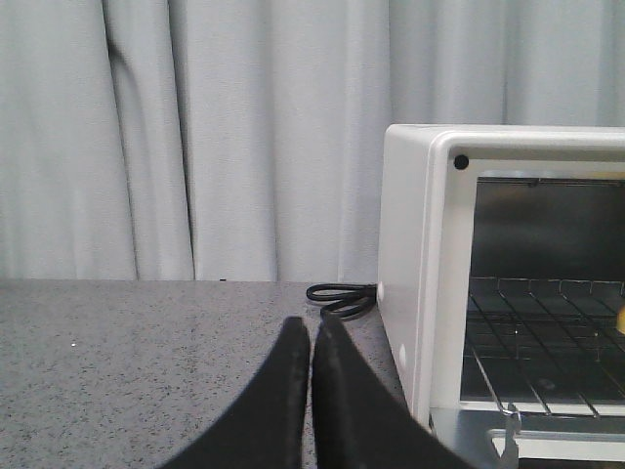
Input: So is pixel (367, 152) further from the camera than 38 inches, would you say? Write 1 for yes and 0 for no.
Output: 0
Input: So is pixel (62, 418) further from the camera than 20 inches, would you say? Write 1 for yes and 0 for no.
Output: 0
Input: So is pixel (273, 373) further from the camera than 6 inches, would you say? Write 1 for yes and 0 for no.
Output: 0
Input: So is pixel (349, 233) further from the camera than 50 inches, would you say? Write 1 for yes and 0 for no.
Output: 0
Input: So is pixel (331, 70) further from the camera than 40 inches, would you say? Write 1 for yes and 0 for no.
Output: 0
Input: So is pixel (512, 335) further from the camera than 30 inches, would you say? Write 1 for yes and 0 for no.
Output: 0
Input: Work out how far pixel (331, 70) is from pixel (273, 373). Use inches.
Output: They're about 21.5 inches apart.
